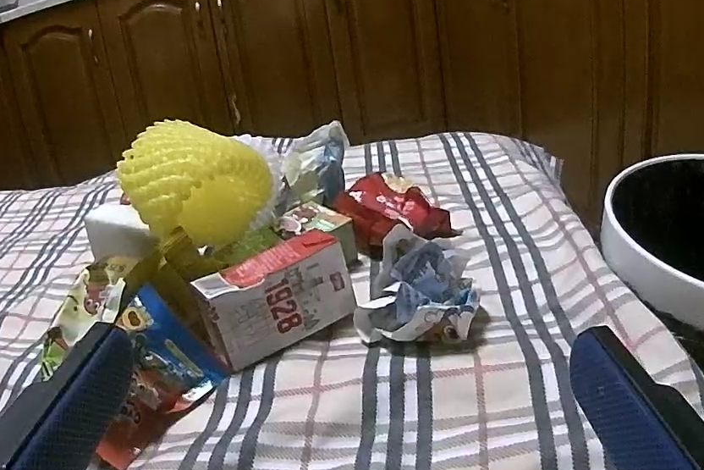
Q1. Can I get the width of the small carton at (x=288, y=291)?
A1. 0.052m

